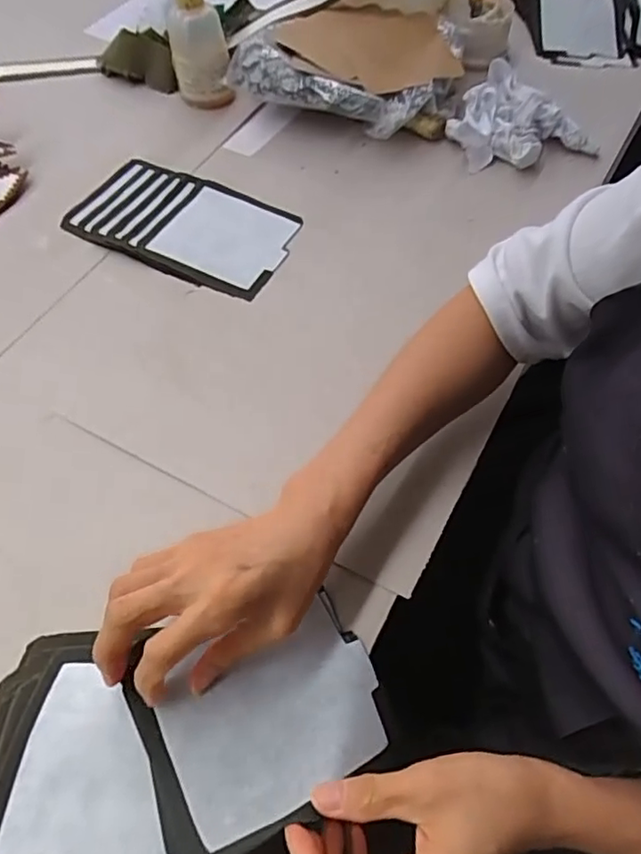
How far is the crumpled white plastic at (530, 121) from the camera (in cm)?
67.9
